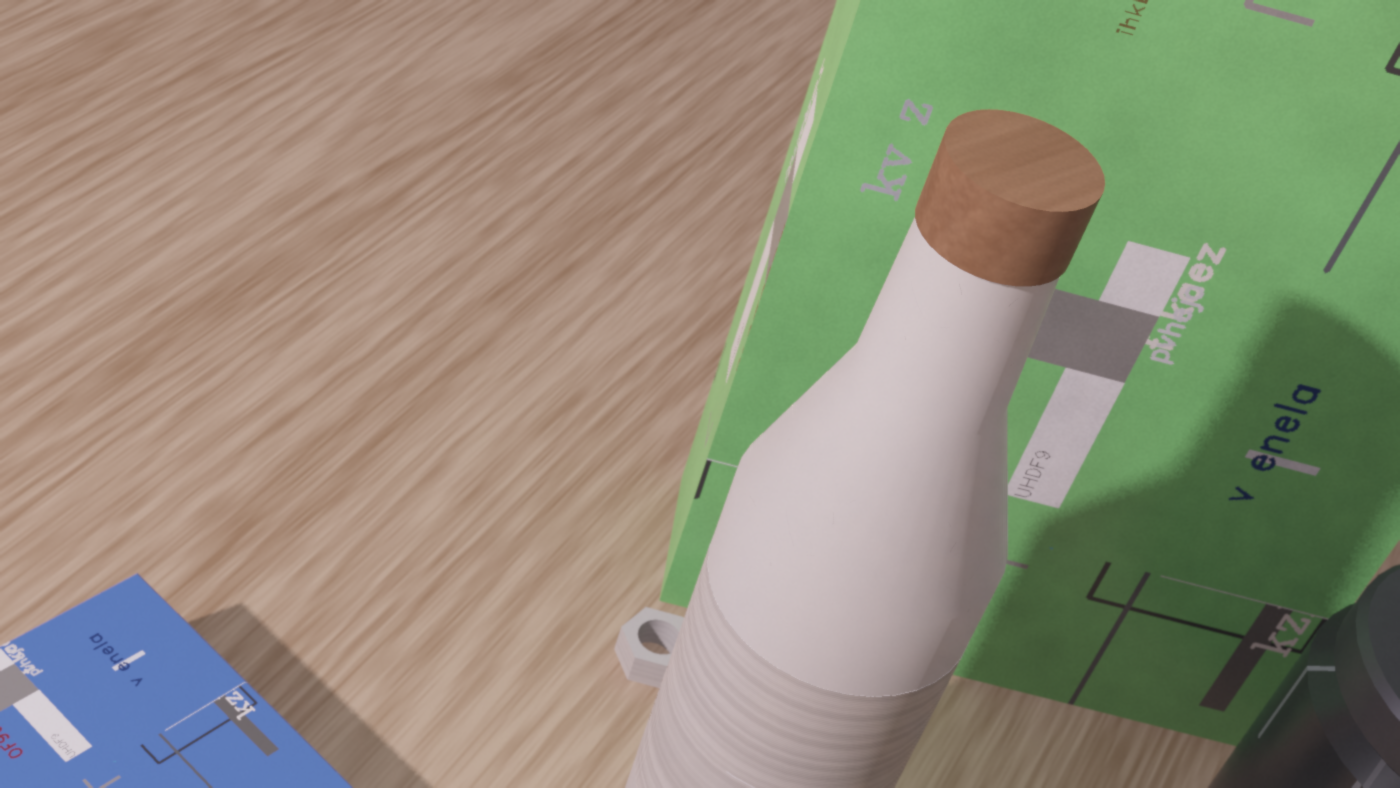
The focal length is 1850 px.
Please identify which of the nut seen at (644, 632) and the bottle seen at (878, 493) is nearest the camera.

the bottle

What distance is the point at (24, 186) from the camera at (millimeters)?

Roughly 614 millimetres.

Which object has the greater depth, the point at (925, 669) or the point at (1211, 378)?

The more distant is the point at (1211, 378).

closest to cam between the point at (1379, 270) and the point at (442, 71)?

Looks like the point at (1379, 270).

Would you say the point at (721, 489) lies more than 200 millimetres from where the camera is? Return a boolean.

true

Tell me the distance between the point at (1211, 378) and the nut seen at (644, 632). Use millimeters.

Looks like 173 millimetres.

